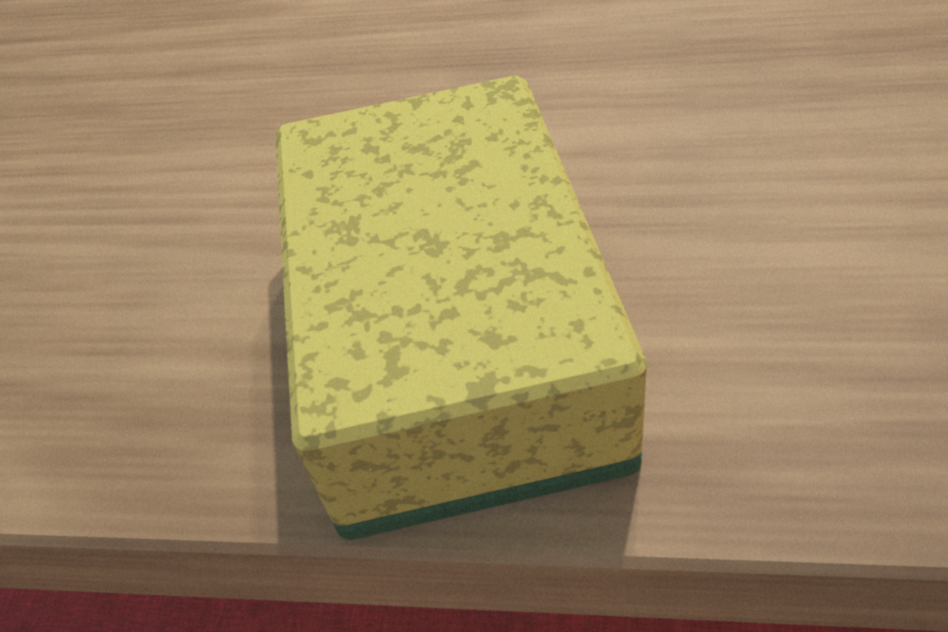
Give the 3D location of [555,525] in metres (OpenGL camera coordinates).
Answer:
(0.018, -0.047, -0.193)

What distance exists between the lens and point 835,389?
0.208 meters

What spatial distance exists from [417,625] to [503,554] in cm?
79.9

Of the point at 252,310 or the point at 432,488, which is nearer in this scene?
the point at 432,488

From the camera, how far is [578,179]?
27.1 cm

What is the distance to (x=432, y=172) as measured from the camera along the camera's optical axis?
217 mm

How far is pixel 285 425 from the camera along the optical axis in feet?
0.722

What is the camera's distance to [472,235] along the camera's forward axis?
20.0 cm

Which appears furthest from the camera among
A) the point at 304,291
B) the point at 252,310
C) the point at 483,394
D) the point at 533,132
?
the point at 252,310

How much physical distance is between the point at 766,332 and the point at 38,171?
0.833 feet

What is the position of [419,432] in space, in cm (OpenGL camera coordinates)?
(-1.1, -2.3, -17.0)

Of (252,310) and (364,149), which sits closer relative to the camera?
(364,149)

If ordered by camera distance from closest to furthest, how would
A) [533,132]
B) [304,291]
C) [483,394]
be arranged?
[483,394]
[304,291]
[533,132]

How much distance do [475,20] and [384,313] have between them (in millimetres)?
196

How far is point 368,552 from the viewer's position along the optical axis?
7.66 inches

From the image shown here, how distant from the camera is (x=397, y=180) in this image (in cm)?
21.7

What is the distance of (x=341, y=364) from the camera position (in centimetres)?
17.8

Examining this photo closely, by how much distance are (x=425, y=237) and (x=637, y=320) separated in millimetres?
65

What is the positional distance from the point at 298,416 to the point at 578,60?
0.198 metres

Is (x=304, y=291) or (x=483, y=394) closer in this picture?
(x=483, y=394)

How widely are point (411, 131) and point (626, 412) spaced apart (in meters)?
0.099

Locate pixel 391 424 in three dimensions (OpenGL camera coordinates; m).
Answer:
(-0.016, -0.021, -0.168)

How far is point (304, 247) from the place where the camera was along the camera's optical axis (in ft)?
0.669
